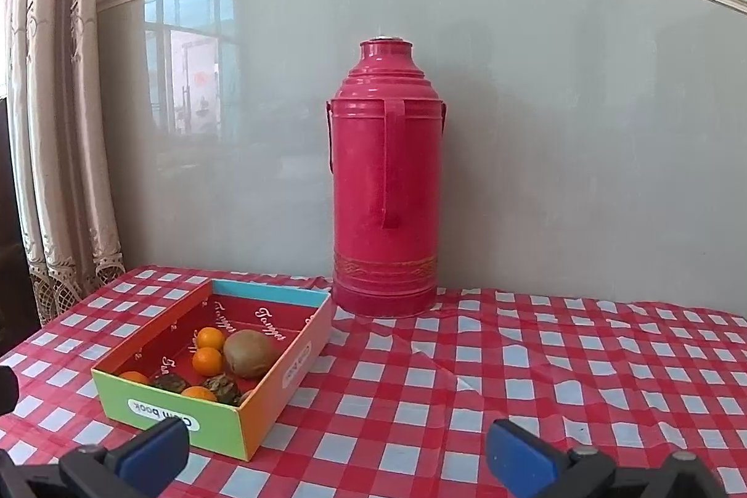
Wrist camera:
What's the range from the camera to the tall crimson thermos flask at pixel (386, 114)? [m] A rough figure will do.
0.47 m.

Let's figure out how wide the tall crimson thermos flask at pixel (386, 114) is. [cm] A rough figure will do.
14 cm.

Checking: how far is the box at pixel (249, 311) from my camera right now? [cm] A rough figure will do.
59 cm.

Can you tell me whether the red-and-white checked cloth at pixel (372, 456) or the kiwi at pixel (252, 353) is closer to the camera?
The red-and-white checked cloth.

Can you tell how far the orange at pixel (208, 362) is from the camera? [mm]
473 mm.

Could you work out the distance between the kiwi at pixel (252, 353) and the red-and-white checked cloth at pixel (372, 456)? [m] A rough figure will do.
0.17 m.

